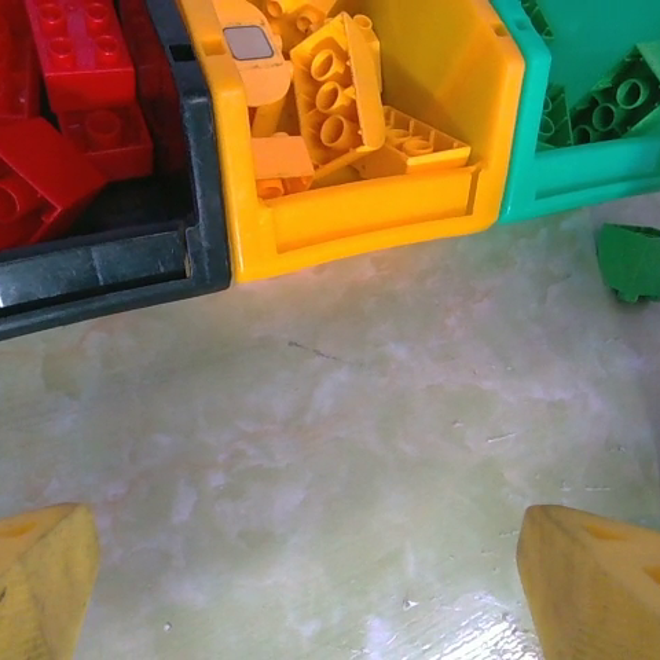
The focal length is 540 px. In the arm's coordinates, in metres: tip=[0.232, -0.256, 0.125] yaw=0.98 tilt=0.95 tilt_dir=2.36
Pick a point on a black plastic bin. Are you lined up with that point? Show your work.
Black plastic bin: at (40, 275)
Spot straight below the gripper: (228, 532)
Offset right in the picture ~ -0.070 m
Offset up in the picture ~ 0.071 m
Picture right, in the arm's axes = (cos(yaw), sin(yaw)) = (cos(0.98), sin(0.98)) = (0.557, 0.830)
Picture up, in the arm's axes = (-sin(yaw), cos(yaw)) = (-0.830, 0.557)
Move = offset right * picture right + offset up * picture up = -0.070 * (0.557, 0.830) + 0.071 * (-0.830, 0.557) = (-0.098, -0.019) m
New position = tip + move = (0.232, -0.256) + (-0.098, -0.019) = (0.134, -0.275) m
Length of the move = sqrt((-0.098)**2 + (-0.019)**2) = 0.100 m
Lined up (within 0.02 m)? 0.100 >= 0.02, so no
